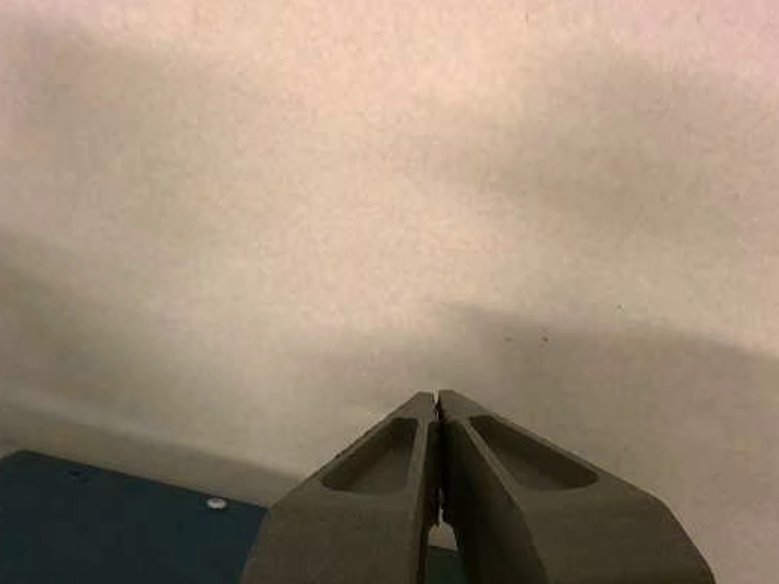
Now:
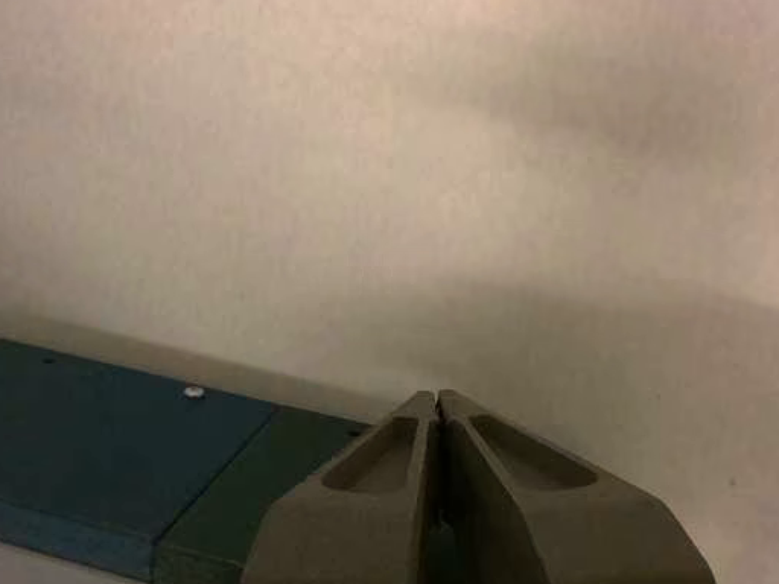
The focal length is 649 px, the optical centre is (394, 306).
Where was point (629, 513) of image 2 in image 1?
on the gripper
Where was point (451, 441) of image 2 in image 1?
on the gripper
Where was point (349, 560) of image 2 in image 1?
on the gripper
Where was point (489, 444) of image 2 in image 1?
on the gripper
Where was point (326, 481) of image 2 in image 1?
on the gripper
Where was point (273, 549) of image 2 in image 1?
on the gripper
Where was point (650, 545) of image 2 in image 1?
on the gripper
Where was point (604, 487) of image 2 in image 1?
on the gripper
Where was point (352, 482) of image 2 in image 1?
on the gripper
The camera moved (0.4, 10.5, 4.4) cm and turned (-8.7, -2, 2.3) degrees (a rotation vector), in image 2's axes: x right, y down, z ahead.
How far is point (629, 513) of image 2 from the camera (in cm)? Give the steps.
Same point in image 1: it moves with the camera, so can't triangulate
Depth by eye ≈ 8.2 cm
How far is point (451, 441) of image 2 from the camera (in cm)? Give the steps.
Same point in image 1: it moves with the camera, so can't triangulate
Depth by eye ≈ 12.2 cm
